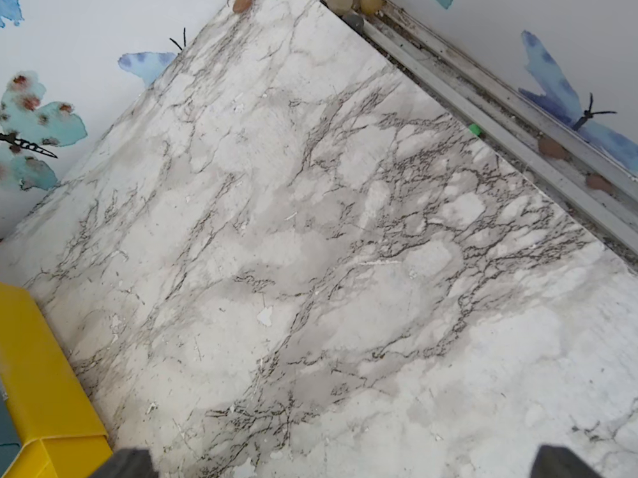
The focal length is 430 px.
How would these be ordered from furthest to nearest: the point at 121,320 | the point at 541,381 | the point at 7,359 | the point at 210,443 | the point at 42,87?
the point at 42,87 > the point at 121,320 > the point at 7,359 > the point at 210,443 > the point at 541,381

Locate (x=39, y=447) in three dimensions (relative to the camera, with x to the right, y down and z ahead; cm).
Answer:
(-20.3, 14.1, 32.0)

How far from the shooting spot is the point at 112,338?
0.414 meters

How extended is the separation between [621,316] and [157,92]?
0.482 m

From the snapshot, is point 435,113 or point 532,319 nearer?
point 532,319

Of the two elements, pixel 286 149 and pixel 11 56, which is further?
pixel 11 56

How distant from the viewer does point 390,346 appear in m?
0.305

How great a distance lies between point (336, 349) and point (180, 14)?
38.6cm

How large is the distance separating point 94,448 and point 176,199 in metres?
0.214

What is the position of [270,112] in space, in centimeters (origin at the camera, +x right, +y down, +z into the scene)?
(-4.6, -11.5, 41.6)

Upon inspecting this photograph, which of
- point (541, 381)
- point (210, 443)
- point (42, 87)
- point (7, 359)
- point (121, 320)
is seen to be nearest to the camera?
point (541, 381)

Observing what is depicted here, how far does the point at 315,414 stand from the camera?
12.33 inches

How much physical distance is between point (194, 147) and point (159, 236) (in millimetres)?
92

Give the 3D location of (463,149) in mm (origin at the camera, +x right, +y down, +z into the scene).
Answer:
(110, -64, 324)

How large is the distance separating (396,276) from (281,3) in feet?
1.010

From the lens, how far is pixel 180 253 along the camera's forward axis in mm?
411

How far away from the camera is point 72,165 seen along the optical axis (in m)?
0.527

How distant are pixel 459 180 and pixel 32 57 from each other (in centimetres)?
43.1

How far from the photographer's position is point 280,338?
342 mm

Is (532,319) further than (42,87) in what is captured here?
No

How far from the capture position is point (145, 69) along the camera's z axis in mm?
500

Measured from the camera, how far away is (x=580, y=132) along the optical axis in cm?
33.4

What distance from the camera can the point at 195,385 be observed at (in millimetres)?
362
